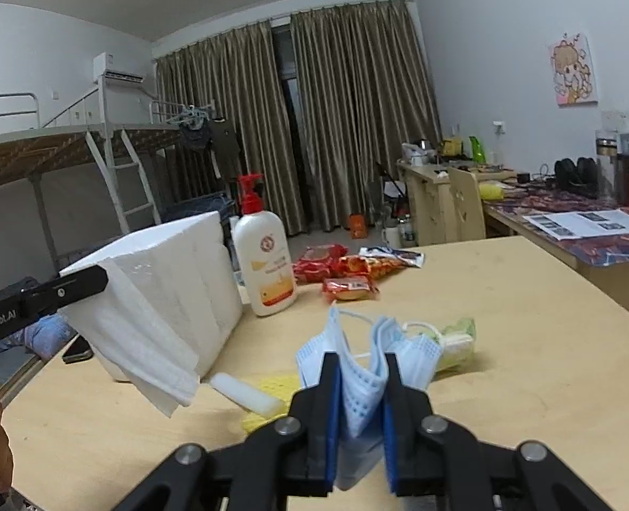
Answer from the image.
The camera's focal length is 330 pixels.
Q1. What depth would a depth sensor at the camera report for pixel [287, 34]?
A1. 3.32 metres

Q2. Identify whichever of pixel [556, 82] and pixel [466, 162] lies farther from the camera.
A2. pixel [466, 162]

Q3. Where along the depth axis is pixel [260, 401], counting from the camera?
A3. 0.26 metres

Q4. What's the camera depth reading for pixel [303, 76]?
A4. 3.35 metres

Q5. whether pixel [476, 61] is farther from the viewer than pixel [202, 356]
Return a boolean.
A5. true

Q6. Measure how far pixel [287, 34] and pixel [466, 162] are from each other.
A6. 2.72 metres

